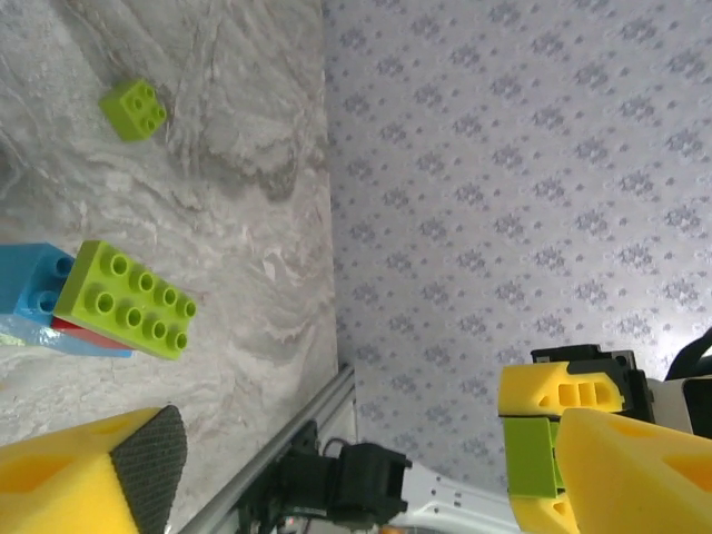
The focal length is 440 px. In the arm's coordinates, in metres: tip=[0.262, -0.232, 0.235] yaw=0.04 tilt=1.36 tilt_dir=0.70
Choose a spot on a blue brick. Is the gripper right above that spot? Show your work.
Blue brick: pixel (31, 284)
Spot straight below the gripper: left of the picture
Error right in the picture ≈ 0.033 m
Error up in the picture ≈ 0.044 m
Picture right, in the arm's axes = (cos(yaw), sin(yaw)) = (cos(0.04), sin(0.04)) = (0.999, 0.040)
Picture up, in the arm's axes = (-sin(yaw), cos(yaw)) = (-0.040, 0.999)
Move = error right × picture right + error up × picture up = 0.033 × (0.999, 0.040) + 0.044 × (-0.040, 0.999) = (0.031, 0.045) m
New position = tip + move = (0.262, -0.232) + (0.031, 0.045) = (0.293, -0.187) m
Length of the move = √(0.031² + 0.045²) = 0.055 m
Lined up (within 0.02 m)? 0.055 ≥ 0.02, so no
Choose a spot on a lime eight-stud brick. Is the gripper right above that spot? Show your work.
Lime eight-stud brick: pixel (125, 300)
Spot straight below the gripper: left of the picture
Error right in the picture ≈ 0.052 m
Error up in the picture ≈ 0.038 m
Picture right, in the arm's axes = (cos(yaw), sin(yaw)) = (cos(0.04), sin(0.04)) = (0.999, 0.040)
Picture up, in the arm's axes = (-sin(yaw), cos(yaw)) = (-0.040, 0.999)
Move = error right × picture right + error up × picture up = 0.052 × (0.999, 0.040) + 0.038 × (-0.040, 0.999) = (0.050, 0.040) m
New position = tip + move = (0.262, -0.232) + (0.050, 0.040) = (0.312, -0.192) m
Length of the move = √(0.050² + 0.040²) = 0.064 m
Lined up (within 0.02 m)? 0.064 ≥ 0.02, so no
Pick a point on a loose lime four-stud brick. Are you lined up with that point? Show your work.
Loose lime four-stud brick: pixel (134, 108)
Spot straight below the gripper: left of the picture
Error right in the picture ≈ 0.119 m
Error up in the picture ≈ 0.179 m
Picture right, in the arm's axes = (cos(yaw), sin(yaw)) = (cos(0.04), sin(0.04)) = (0.999, 0.040)
Picture up, in the arm's axes = (-sin(yaw), cos(yaw)) = (-0.040, 0.999)
Move = error right × picture right + error up × picture up = 0.119 × (0.999, 0.040) + 0.179 × (-0.040, 0.999) = (0.112, 0.184) m
New position = tip + move = (0.262, -0.232) + (0.112, 0.184) = (0.374, -0.048) m
Length of the move = √(0.112² + 0.184²) = 0.215 m
Lined up (within 0.02 m)? 0.215 ≥ 0.02, so no
